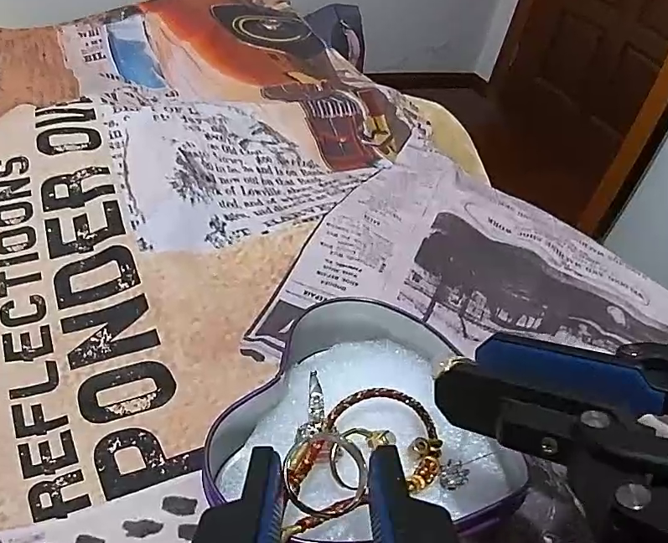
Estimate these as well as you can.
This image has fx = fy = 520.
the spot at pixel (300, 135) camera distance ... 0.379 m
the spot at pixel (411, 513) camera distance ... 0.091 m
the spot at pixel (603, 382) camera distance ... 0.128 m
